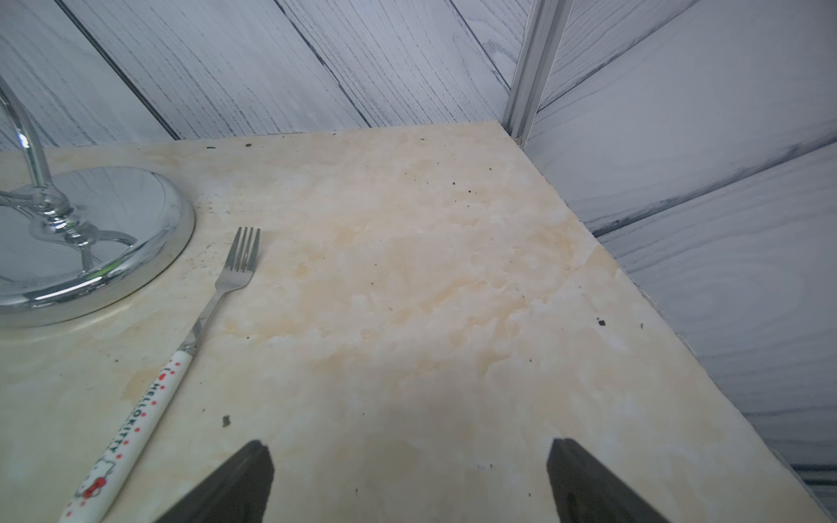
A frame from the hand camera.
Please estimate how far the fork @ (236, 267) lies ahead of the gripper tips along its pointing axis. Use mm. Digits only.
130

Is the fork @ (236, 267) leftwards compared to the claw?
Yes

